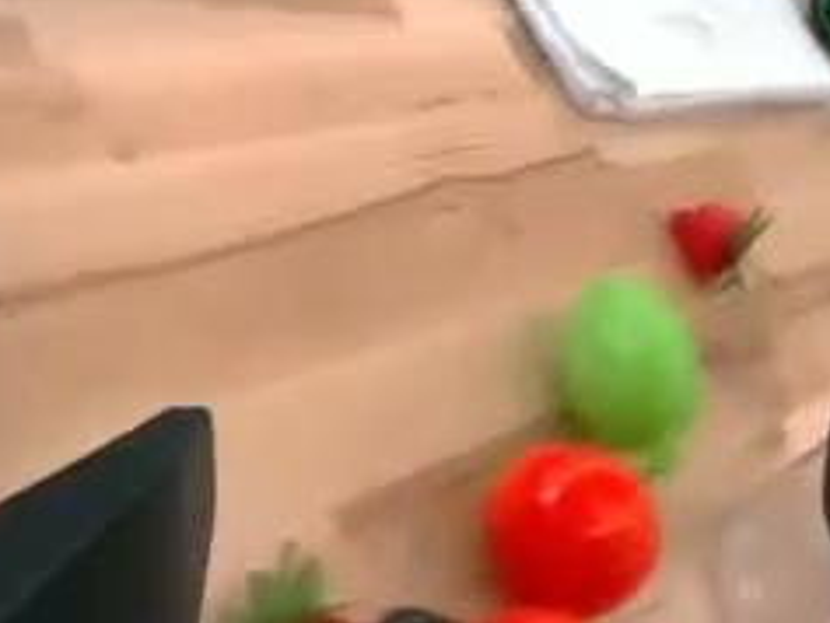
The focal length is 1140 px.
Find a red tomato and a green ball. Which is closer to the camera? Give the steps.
Red tomato: pixel (572, 526), depth ≈ 31.7 cm
Green ball: pixel (628, 341), depth ≈ 36.9 cm
Depths: 31.7 < 36.9
Closer: red tomato
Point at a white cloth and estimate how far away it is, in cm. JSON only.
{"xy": [667, 22], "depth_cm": 49.8}
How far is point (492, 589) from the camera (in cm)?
32.4
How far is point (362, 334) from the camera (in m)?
0.348
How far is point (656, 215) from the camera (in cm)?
44.3
